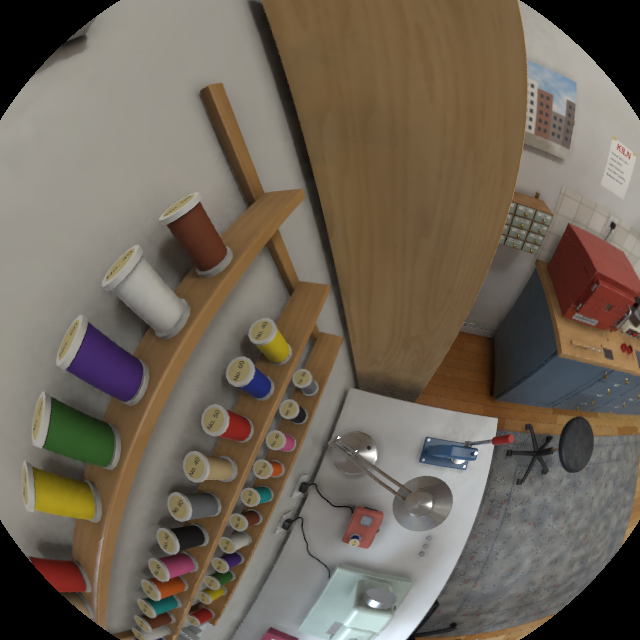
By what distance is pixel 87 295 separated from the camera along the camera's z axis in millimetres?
96

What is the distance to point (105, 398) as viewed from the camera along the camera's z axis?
113 millimetres

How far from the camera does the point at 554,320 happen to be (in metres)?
0.663

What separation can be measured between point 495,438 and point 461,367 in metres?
1.244

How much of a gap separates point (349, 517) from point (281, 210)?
89.5 cm

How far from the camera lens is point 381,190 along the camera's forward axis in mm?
289

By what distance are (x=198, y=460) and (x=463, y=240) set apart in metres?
0.447

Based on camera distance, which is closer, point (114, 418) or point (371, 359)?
point (114, 418)

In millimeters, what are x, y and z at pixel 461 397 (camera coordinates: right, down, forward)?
(1030, 564, 1369)

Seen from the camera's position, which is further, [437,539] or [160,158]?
[437,539]

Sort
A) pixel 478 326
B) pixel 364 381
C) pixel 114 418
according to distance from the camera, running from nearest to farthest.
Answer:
1. pixel 114 418
2. pixel 364 381
3. pixel 478 326

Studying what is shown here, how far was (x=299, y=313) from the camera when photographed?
12.14 inches

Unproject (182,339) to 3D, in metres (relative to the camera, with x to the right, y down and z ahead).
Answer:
(-0.084, 0.012, 0.121)

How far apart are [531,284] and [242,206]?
153.7cm

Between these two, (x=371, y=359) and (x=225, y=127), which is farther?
(x=371, y=359)

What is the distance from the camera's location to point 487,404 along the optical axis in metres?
1.276

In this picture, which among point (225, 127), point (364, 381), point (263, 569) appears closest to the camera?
point (225, 127)

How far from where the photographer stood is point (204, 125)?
138 mm

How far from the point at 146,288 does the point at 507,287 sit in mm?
1690

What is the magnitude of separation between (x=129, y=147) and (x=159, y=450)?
26.9 centimetres

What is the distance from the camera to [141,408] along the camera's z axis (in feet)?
0.322

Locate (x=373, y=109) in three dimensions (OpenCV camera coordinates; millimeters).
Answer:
(66, -259, 190)

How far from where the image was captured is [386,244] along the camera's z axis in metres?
0.370
